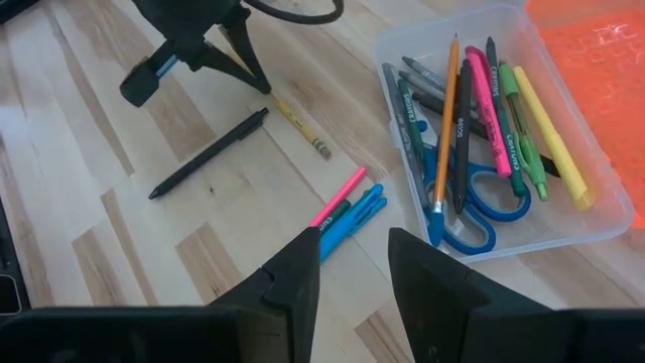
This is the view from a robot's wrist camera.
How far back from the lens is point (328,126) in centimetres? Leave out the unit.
31.8
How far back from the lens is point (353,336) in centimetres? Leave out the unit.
24.7
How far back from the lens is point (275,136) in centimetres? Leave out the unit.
32.4
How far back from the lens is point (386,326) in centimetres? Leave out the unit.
24.5
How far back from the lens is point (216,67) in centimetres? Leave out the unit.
29.3
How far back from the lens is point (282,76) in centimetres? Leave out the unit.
35.2
